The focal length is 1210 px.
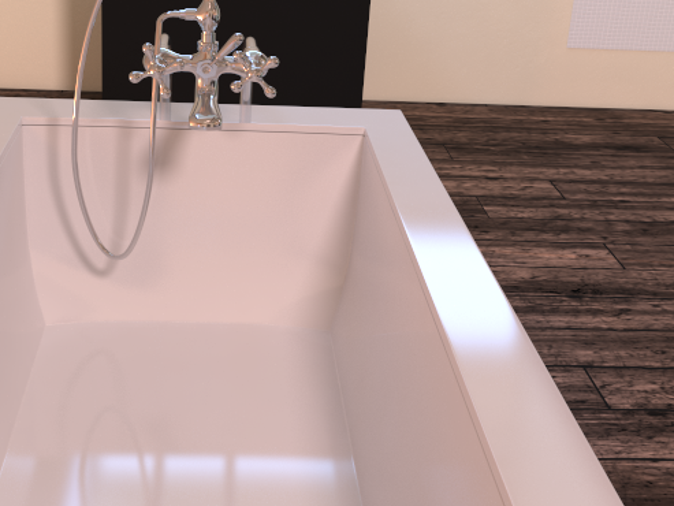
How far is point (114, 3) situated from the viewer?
3868mm

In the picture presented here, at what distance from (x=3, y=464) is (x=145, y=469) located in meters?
0.21

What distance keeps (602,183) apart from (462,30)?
1197 mm

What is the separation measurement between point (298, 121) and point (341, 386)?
516 mm

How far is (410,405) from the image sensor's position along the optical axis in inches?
62.5

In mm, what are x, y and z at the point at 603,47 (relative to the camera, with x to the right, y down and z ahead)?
(1142, -883, 5226)

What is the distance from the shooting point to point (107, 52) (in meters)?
3.93

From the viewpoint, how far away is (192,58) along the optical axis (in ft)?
6.56

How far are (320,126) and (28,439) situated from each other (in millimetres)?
785

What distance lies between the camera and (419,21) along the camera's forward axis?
5111 millimetres

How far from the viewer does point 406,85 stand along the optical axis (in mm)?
5219

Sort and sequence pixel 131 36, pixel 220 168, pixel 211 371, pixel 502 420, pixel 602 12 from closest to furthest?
1. pixel 502 420
2. pixel 211 371
3. pixel 220 168
4. pixel 131 36
5. pixel 602 12

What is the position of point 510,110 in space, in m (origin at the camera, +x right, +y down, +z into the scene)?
(0.74, -0.61, 5.20)

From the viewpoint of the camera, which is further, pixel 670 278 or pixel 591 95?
pixel 591 95

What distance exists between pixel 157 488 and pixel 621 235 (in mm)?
2351

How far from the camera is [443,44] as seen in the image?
16.9 feet

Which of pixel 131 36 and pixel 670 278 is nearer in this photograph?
pixel 670 278

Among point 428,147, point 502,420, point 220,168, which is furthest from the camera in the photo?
point 428,147

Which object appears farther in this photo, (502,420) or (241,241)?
(241,241)

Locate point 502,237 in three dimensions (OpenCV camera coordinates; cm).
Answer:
(50, -5, 368)

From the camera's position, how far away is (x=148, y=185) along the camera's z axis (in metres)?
2.03

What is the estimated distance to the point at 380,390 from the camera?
5.93 feet

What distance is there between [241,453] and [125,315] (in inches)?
20.2
